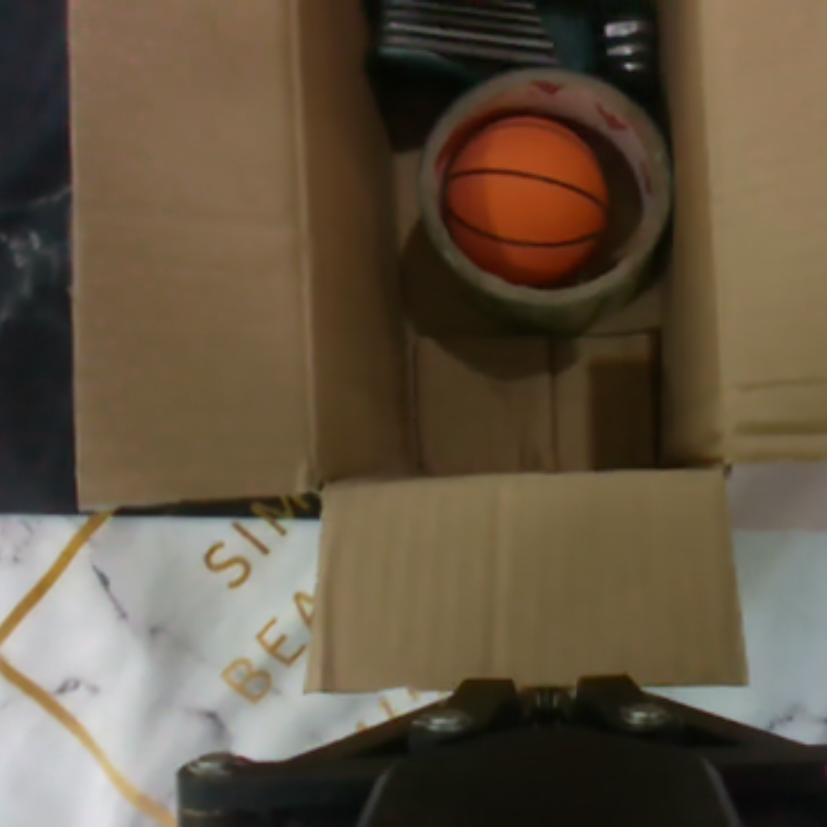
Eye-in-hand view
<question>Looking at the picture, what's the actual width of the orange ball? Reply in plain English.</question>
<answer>Close to 0.058 m.</answer>
